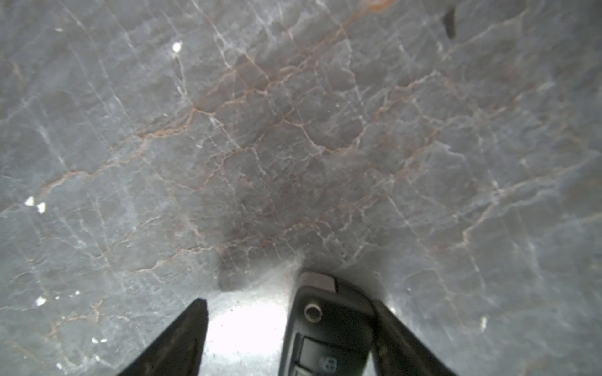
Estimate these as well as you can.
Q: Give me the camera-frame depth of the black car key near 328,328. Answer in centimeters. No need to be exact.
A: Approximately 8 centimeters.
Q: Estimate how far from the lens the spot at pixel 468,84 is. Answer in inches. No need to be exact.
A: Approximately 3 inches.
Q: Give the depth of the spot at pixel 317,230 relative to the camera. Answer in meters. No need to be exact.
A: Roughly 0.09 meters from the viewpoint.
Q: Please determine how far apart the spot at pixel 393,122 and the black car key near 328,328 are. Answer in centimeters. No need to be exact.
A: Looks like 8 centimeters.
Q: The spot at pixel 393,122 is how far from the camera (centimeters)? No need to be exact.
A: 8 centimeters or so.
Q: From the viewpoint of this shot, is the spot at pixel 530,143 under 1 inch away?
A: no
